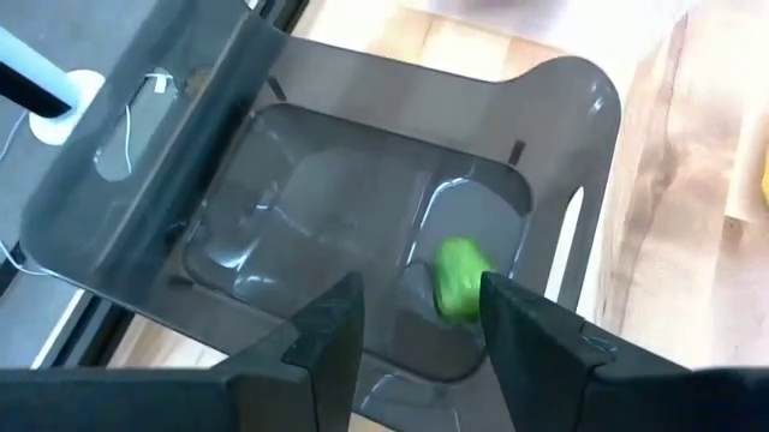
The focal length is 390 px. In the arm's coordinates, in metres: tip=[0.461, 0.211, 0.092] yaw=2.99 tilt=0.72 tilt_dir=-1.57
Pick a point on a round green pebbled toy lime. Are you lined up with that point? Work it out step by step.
Round green pebbled toy lime: at (460, 263)
Where the gripper would land if lowered vertically: (432, 322)
Gap right in the image: about 0.014 m
Gap up in the image: about 0.022 m
Image right, in the arm's axes = (cos(yaw), sin(yaw)) = (cos(2.99), sin(2.99)) = (-0.989, 0.151)
Image up, in the arm's axes = (-sin(yaw), cos(yaw)) = (-0.151, -0.989)
Move = gap right * image right + gap up * image up = 0.014 * (-0.989, 0.151) + 0.022 * (-0.151, -0.989) = (-0.017, -0.020) m
Target = tip + move = (0.461, 0.211) + (-0.017, -0.020) = (0.444, 0.191) m
Distance to move = sqrt((-0.017)^2 + (-0.020)^2) = 0.026 m
Lined up (within 0.02 m)? 0.026 >= 0.02, so no
